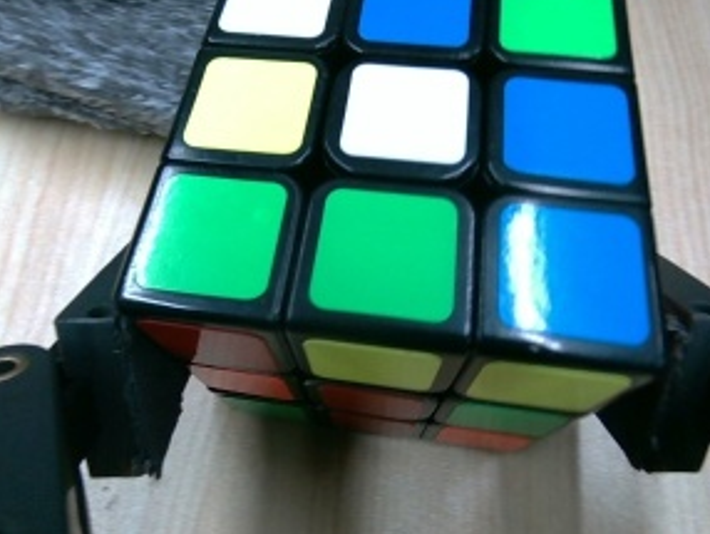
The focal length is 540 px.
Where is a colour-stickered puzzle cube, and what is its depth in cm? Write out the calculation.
Pixel: (388, 274)
Edges: (147, 209), (649, 209)
Span in pixels = 649 - 147 = 502 px
Physical span ≈ 5.5 cm
Depth = focal length * physical span / span in pixels = 540 * 5.5 / 502 = 5.9 cm
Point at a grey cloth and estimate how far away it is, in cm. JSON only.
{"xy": [60, 43], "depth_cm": 12.4}
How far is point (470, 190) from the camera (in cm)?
6.2
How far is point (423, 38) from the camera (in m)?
0.07
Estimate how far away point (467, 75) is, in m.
0.07
